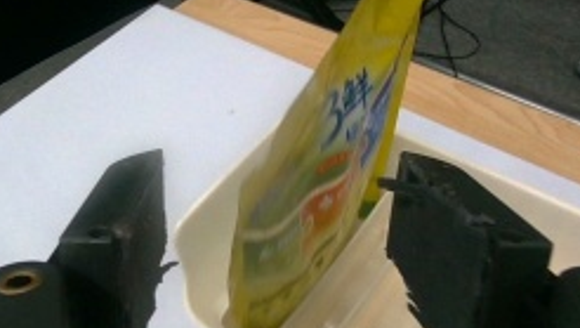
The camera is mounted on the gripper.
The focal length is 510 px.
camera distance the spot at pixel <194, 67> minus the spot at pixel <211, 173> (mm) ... 87
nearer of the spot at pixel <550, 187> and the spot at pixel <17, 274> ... spot at pixel <17, 274>
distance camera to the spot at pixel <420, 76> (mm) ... 494
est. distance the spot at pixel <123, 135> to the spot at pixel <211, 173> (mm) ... 94
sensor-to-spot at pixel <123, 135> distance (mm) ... 439
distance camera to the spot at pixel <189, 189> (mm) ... 399
